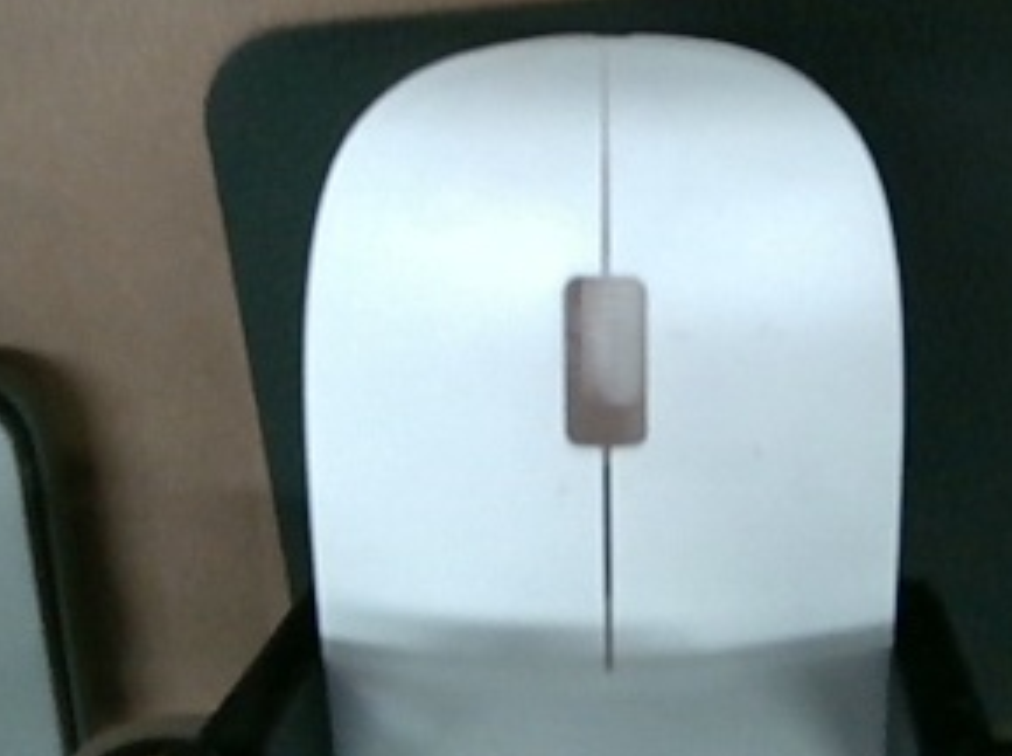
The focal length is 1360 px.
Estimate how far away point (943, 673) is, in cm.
13.6
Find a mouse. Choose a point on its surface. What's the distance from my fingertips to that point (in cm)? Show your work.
Where the fingertips would meet: at (619, 692), depth ≈ 16.4 cm
Mouse: at (604, 306), depth ≈ 12.6 cm
Forward = object depth - fingertip depth = 12.6 - 16.4 = -3.8 cm
Right of the fingertips ≈ 0.1 cm
Down from the fingertips ≈ -5.1 cm
Straight-line distance = √(forward² + right² + down²) = √((-3.8)² + 0.1² + (-5.1)²) = 6.4 cm
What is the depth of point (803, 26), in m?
0.158
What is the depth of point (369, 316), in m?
0.126
